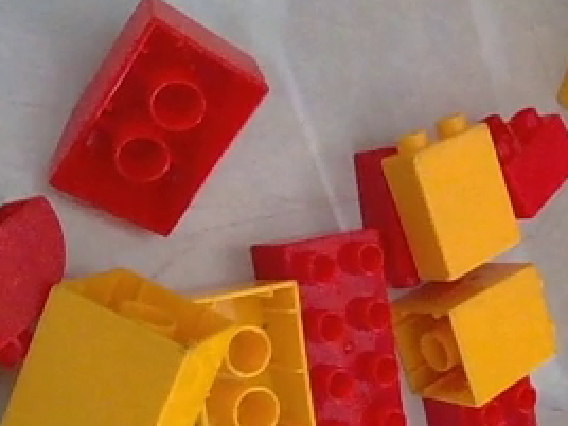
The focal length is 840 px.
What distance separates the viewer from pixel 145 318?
0.19 metres

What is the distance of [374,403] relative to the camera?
23.4cm

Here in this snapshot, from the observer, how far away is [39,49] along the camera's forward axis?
213 millimetres

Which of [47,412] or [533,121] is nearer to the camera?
[47,412]

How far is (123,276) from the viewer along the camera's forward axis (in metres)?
0.20

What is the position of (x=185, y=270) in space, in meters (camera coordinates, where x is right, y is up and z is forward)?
(-0.026, -0.016, 0.229)

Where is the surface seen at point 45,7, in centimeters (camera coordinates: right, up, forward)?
(-5.6, 4.9, 21.5)

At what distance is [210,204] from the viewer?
0.23 m

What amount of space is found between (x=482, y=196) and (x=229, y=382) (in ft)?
0.30

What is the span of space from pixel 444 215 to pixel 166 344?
0.321 ft

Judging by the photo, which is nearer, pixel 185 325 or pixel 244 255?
pixel 185 325

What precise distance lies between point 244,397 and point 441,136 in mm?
95

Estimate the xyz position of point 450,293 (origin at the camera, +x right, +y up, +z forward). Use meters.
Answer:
(0.050, -0.024, 0.248)

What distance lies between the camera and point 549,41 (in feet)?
1.00

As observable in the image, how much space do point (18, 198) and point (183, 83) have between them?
0.05 m

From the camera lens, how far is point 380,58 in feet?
0.87

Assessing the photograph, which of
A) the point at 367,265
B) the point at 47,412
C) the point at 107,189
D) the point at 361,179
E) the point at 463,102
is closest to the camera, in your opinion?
the point at 47,412

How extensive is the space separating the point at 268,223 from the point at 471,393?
7.7 cm

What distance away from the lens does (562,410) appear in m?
0.30

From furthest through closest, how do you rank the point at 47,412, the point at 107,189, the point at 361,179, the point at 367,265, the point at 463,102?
1. the point at 463,102
2. the point at 361,179
3. the point at 367,265
4. the point at 107,189
5. the point at 47,412

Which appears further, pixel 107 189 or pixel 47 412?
pixel 107 189

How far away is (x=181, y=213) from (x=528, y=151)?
0.11 m

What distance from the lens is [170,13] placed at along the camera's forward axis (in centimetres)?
20.0
